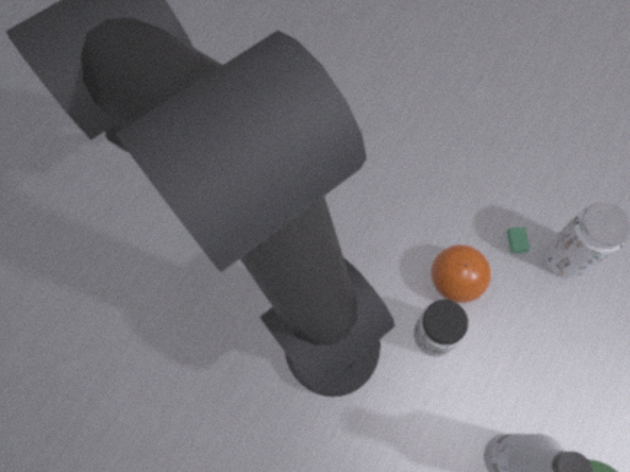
**Question:** Camera distance of the block at (517, 241)? Tell me briefly.
**Answer:** Maybe 77.8 centimeters.

**Question:** What's the z-distance of the jar at (588, 239) from the camera? Tell me briefly.
**Answer:** Somewhere near 65.3 centimeters.

**Question:** I need to know which of the point at (83, 84) and the point at (458, 212) is farther from the camera. Answer in a sentence.
**Answer:** It would be the point at (458, 212).

**Question:** Give me the range from the camera to the point at (242, 190). Tell me briefly.
**Answer:** 27.7 centimeters or so.

**Question:** Quick one: the point at (181, 181) nearer the lens than the point at (280, 401)? Answer yes or no.
**Answer:** Yes.

**Question:** Out of the point at (139, 51) and the point at (467, 267), which is closer in? Tell me briefly.
**Answer:** Closer: the point at (139, 51)

